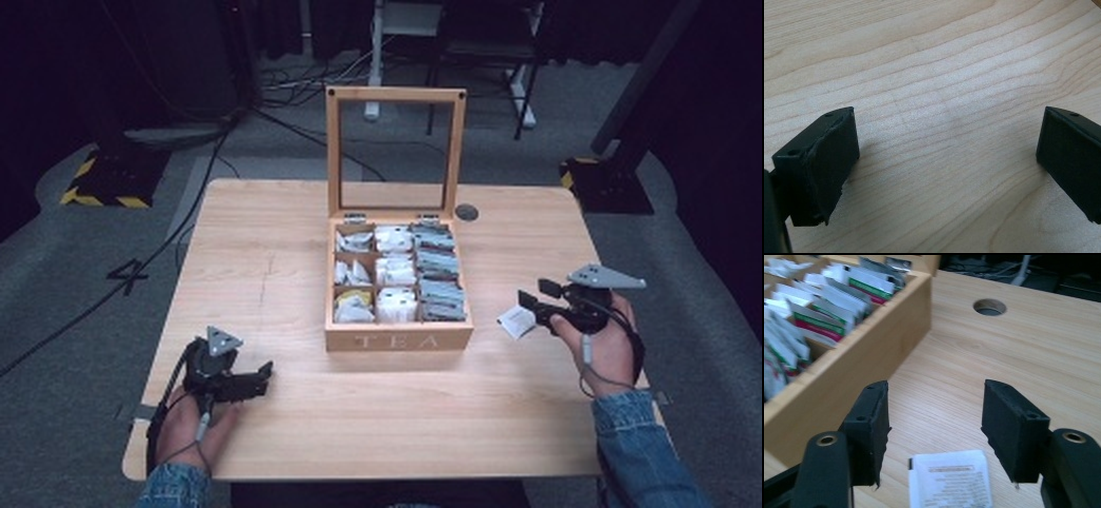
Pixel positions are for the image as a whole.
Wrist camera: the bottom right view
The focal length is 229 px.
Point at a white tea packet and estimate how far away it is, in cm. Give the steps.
Pixel: (949, 478)
Opposite edges: (908, 478), (988, 478)
Span in pixels = 988 - 908 = 80 px
Actual span ~ 6.3 cm
Distance = focal length * actual span / span in pixels = 229 * 6.3 / 80 = 18.0 cm
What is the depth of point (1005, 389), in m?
0.091
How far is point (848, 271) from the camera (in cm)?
23.9
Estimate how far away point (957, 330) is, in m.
0.309
